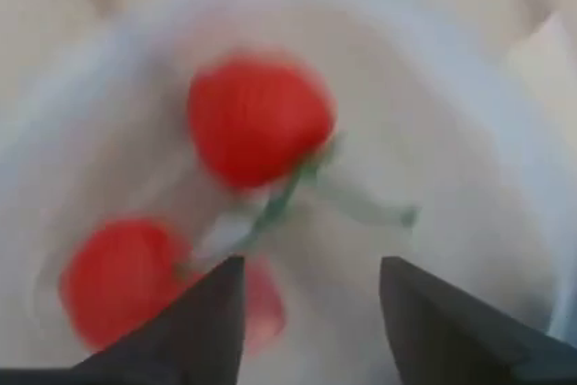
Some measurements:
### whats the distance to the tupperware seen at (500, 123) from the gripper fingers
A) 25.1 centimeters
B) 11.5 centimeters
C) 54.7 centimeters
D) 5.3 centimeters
B

